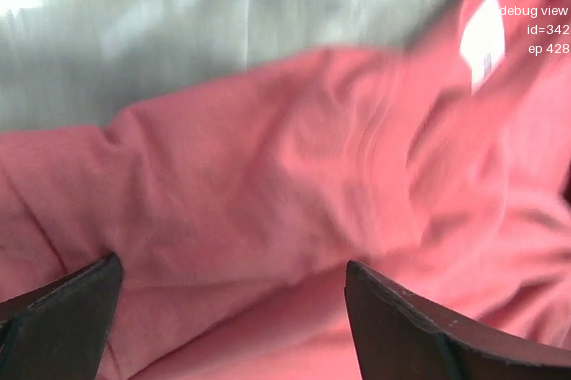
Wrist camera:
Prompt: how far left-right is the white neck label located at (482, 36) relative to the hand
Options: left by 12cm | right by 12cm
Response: right by 12cm

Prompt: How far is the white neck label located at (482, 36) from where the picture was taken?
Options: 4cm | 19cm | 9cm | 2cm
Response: 19cm

